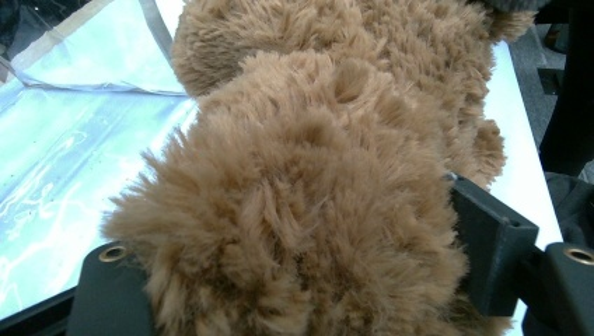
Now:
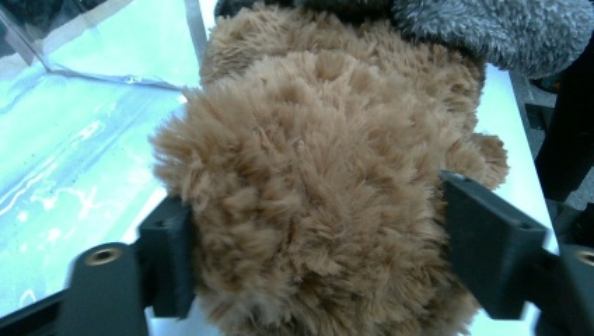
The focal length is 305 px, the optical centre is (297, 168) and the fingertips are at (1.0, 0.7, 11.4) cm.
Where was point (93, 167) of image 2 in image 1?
[71, 183]
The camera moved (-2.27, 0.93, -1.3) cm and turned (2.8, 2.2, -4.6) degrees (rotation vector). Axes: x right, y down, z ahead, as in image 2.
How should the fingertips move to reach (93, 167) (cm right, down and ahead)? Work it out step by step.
Same point in image 1: (71, 183)
Lens distortion: small
Without the rotation = (71, 183) rotated by (-2.8, -2.2, 4.6) degrees = (51, 179)
Shift in x = 51 − 93 = -42 px
Pixels from centre = 51 − 297 = -246 px
Depth = (focal length × move right − pixels from centre × move ahead) ÷ shift = (305 × (-2.27) − (-246) × (-1.3)) ÷ (-42) = (-692.35 − 319.8) ÷ (-42) = -1012.15 ÷ (-42) = 24.1 cm
Right of the camera = (x − centre x) × depth ÷ focal length = (93 − 297) × 24.1 ÷ 305 = -16.1 cm
Down from the camera = (y − centre y) × depth ÷ focal length = (167 − 168) × 24.1 ÷ 305 = -0.1 cm
From the fingertips = (right, down, depth) − fingertips = (-16.1, -0.1, 24.1) − (1.0, 0.7, 11.4) = (-17.1, -0.8, 12.7) cm
Is that point where the fingertips would close? no
